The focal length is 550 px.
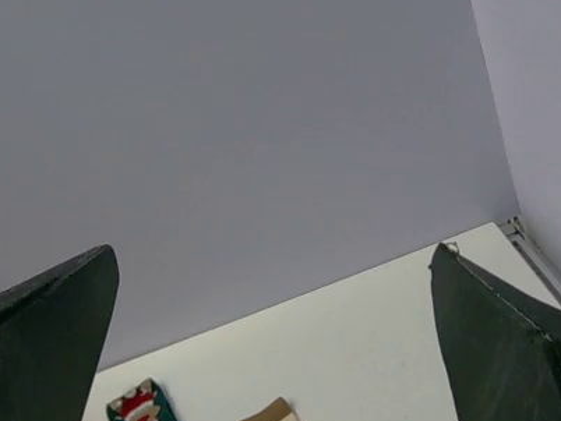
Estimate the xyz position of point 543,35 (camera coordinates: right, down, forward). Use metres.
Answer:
(0.265, -0.176, 0.539)

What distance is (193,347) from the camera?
898mm

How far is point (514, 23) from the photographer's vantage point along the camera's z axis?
59.3 cm

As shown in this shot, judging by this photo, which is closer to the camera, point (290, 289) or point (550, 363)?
point (550, 363)

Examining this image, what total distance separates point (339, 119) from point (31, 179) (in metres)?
0.428

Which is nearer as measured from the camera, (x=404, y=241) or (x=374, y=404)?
(x=374, y=404)

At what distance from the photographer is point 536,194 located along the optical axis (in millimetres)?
755

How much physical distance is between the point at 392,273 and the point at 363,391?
0.692ft

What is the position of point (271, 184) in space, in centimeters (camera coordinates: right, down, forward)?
(-1.3, -3.8, 79.3)

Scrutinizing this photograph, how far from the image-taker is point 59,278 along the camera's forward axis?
119 mm

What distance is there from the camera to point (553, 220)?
2.408 ft

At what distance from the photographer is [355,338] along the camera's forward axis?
77.8cm

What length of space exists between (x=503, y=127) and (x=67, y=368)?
2.497 feet

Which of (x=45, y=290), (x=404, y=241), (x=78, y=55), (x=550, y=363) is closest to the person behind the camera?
(x=550, y=363)

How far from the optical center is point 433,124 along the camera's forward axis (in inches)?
30.35

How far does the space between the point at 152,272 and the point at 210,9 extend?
40.7 cm

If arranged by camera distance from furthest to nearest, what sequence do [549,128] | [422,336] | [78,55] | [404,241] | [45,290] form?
[404,241] > [422,336] > [78,55] > [549,128] > [45,290]

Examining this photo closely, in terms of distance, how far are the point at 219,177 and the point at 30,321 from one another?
2.227 feet

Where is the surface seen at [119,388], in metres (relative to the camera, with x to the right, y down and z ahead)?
(-0.259, 0.286, 0.893)

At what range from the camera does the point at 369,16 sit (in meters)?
0.681

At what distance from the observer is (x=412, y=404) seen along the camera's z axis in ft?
2.158

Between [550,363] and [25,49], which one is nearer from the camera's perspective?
[550,363]

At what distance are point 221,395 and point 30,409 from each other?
2.377ft
